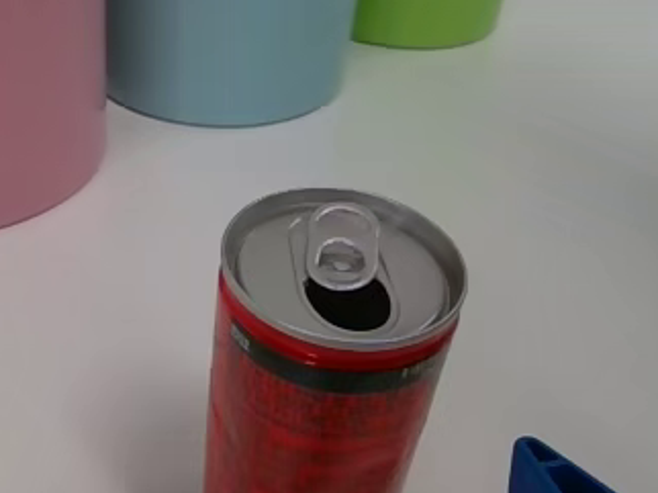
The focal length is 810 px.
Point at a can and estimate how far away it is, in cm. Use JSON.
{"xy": [334, 399], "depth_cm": 16.2}
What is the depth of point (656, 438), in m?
0.26
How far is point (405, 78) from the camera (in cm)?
47.6
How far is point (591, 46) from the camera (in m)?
0.53
